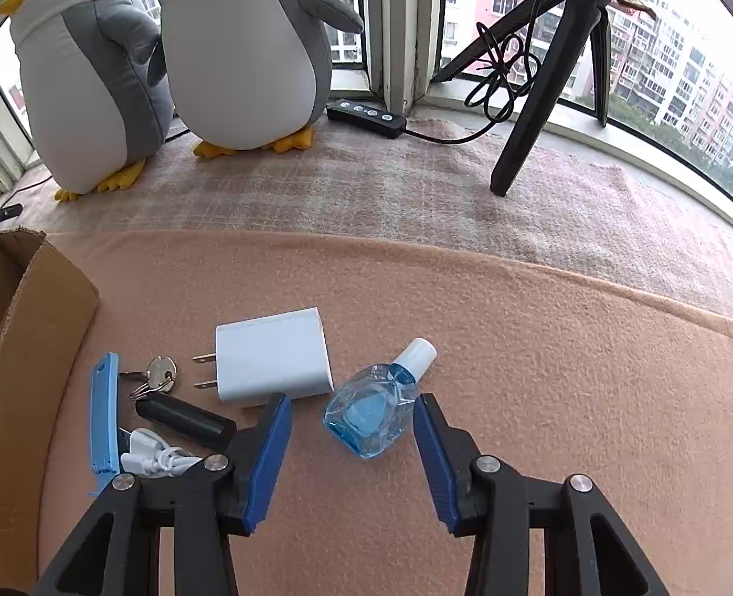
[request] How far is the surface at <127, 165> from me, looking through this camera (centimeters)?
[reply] roughly 22.7 centimeters
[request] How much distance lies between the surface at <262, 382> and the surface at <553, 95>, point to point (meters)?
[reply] roughly 0.225 meters
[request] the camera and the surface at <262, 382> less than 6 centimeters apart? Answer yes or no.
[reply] no
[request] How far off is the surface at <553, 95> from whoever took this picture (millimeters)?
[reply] roughly 146 millimeters
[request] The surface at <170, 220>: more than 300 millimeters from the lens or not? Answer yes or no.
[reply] no
